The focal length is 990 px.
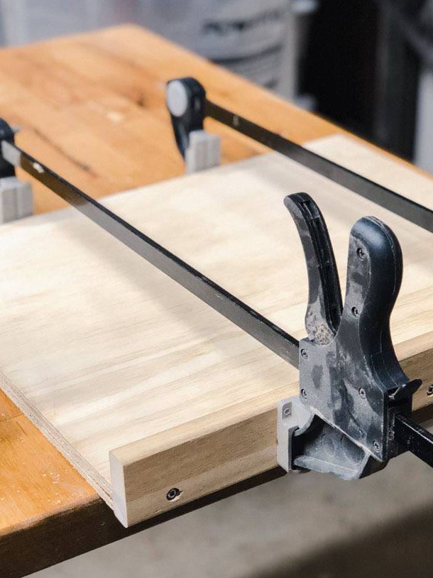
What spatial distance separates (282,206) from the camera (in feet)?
3.05

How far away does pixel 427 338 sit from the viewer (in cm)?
67

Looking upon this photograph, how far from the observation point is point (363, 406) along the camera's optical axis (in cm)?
57

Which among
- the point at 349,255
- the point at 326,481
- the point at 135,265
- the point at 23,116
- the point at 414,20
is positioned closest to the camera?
the point at 349,255

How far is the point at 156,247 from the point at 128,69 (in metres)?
0.66

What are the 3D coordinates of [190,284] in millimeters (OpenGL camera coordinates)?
(-19, 3, -734)

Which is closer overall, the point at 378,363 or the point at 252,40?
the point at 378,363

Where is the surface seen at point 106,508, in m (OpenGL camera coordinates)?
(-0.07, -0.14, -0.64)

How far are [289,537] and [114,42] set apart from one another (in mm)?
853

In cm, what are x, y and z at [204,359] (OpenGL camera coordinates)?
(-1, -5, -72)

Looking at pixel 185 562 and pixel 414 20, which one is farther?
pixel 414 20

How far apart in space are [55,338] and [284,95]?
1457mm

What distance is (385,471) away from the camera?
182 cm

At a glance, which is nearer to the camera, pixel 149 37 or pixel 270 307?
pixel 270 307

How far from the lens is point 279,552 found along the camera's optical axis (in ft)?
5.40

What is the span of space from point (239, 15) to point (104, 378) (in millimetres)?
1321

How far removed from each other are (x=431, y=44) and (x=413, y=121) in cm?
22

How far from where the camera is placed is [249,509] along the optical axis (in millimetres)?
1738

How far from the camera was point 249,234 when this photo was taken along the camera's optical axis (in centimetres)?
89

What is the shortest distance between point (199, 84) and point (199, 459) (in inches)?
21.1

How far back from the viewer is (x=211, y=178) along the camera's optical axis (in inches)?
39.4

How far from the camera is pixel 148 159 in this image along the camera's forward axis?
1.10 meters

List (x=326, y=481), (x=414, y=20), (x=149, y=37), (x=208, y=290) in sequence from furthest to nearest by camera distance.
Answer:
1. (x=414, y=20)
2. (x=326, y=481)
3. (x=149, y=37)
4. (x=208, y=290)
